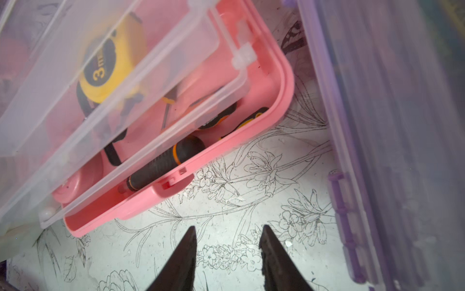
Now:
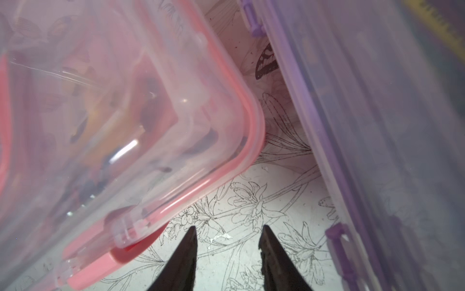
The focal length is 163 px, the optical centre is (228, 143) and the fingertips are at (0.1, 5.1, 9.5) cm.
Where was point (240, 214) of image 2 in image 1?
[254, 180]
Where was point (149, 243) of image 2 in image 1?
[178, 190]
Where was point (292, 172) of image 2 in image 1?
[307, 145]
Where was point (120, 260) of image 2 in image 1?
[159, 195]
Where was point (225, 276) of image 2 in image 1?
[236, 232]
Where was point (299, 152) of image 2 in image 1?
[315, 126]
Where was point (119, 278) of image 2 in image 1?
[141, 229]
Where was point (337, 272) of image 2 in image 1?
[339, 238]
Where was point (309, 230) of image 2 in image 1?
[317, 197]
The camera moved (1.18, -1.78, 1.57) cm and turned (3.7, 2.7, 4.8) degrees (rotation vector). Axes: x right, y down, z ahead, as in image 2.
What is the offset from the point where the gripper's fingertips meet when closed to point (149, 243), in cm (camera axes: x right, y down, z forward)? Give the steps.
In image 1: (178, 190)
Lens distortion: small, but non-square pixels can throw off triangulation
Depth by eye ≈ 11.4 cm
Right of the camera ≈ -5.6 cm
Down from the camera ≈ 6.5 cm
From the fingertips = (right, down, depth) - fingertips = (-5.6, 6.5, 11.4) - (0.1, 5.1, 9.5) = (-5.7, 1.4, 1.9) cm
Would the fingertips close on that exact spot? no
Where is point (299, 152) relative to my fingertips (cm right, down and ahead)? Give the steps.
In image 1: (315, 126)
Lens distortion: small, but non-square pixels can throw off triangulation
Depth by eye ≈ 14.0 cm
Right of the camera = (x - centre x) · depth / focal length = (299 - 228) · 14.0 / 163 = 6.1 cm
Down from the camera = (y - centre y) · depth / focal length = (152 - 143) · 14.0 / 163 = 0.8 cm
From the fingertips = (right, down, depth) - fingertips = (6.1, 0.8, 14.0) - (0.1, 5.1, 9.5) = (6.0, -4.3, 4.5) cm
Would the fingertips close on that exact spot? no
